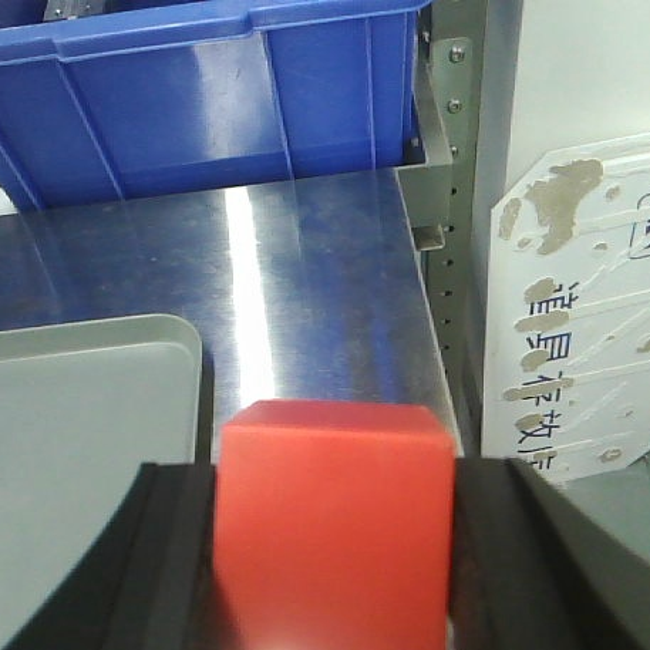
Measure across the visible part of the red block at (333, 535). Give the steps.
Real span ≈ 3.2 cm
Endpoints: (213, 530), (451, 541)
Span in the image = √((451 - 213)² + (541 - 530)²) = 238 px
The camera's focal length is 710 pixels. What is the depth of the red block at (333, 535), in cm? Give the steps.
Distance from the camera = focal length × real span / span in the image = 710 × 3.2 / 238 = 9.5 cm
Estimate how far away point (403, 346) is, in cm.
41.0
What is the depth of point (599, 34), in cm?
69.2
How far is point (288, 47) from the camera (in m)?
0.46
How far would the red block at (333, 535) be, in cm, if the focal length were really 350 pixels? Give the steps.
Distance from the camera = focal length × real span / span in the image = 350 × 3.2 / 238 = 4.7 cm
